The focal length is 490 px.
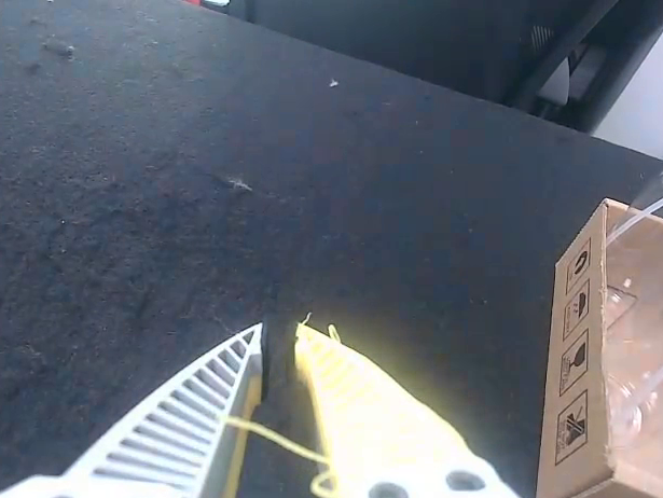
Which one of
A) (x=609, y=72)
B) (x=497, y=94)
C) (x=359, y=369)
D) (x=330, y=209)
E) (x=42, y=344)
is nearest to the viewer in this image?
(x=359, y=369)

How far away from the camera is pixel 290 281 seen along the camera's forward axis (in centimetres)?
24.4

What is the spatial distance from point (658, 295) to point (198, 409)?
259 mm

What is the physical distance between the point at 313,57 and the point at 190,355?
27.3 centimetres

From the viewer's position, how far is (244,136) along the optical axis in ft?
1.025

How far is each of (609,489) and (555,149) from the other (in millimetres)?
276

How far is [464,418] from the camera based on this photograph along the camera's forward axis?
0.214 metres

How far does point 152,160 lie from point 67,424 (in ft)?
0.506

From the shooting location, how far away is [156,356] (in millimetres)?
206

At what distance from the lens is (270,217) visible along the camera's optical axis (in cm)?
27.1

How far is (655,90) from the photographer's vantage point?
1.373m

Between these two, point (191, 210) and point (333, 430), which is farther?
point (191, 210)

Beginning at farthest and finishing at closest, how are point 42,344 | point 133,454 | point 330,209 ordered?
1. point 330,209
2. point 42,344
3. point 133,454

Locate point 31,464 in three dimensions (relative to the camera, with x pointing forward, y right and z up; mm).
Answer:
(172, -106, -76)

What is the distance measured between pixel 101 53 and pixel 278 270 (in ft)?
0.730

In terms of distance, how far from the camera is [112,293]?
8.72 inches

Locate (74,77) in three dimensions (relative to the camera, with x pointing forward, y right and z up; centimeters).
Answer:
(32.1, -17.0, 11.4)

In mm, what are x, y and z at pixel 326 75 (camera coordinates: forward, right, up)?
(378, -4, 133)

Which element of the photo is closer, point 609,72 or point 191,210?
point 191,210

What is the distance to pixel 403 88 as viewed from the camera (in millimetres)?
387

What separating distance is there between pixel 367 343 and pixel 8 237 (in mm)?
178

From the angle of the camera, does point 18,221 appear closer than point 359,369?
No

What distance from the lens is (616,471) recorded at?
5.92 inches
